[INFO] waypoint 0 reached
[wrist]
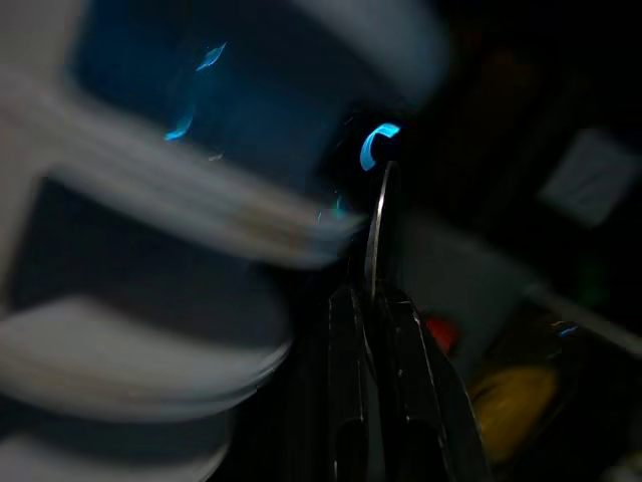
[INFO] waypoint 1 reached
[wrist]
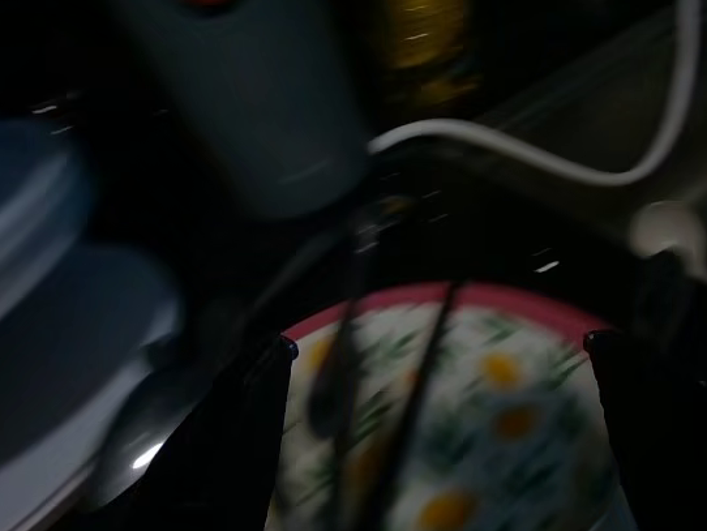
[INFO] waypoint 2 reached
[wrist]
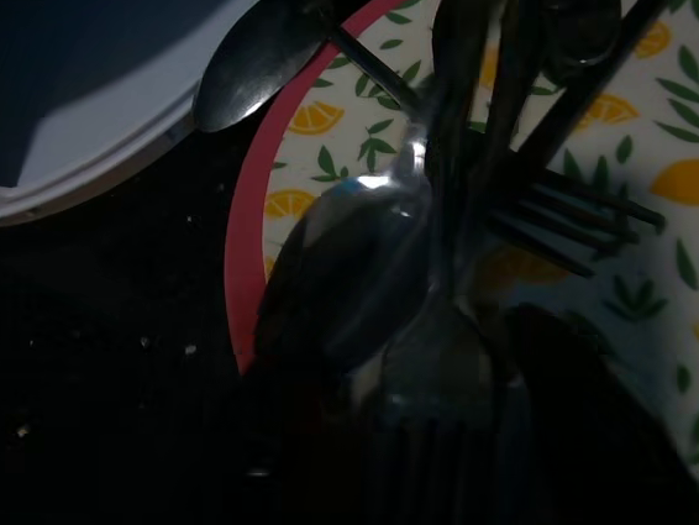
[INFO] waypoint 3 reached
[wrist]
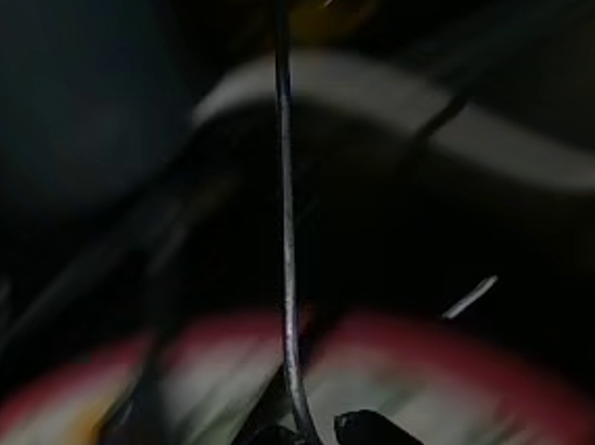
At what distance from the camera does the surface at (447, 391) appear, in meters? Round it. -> 0.21
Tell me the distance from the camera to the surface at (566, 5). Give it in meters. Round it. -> 0.48
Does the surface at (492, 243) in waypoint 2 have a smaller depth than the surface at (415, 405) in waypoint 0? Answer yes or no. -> No
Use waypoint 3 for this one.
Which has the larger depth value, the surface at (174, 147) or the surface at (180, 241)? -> surface at (174, 147)
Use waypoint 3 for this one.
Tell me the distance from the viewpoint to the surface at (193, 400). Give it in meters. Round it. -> 0.21
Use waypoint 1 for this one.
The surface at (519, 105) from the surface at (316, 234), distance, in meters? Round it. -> 0.22
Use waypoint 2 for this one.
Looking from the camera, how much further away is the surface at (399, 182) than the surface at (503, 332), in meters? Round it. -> 0.02
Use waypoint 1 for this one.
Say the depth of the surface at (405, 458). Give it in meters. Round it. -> 0.19
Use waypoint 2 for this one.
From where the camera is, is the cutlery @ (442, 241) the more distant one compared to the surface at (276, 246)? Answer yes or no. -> No
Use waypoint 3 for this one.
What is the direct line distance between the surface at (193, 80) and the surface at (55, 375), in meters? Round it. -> 0.17
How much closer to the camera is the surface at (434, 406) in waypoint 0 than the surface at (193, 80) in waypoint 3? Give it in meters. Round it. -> 0.30
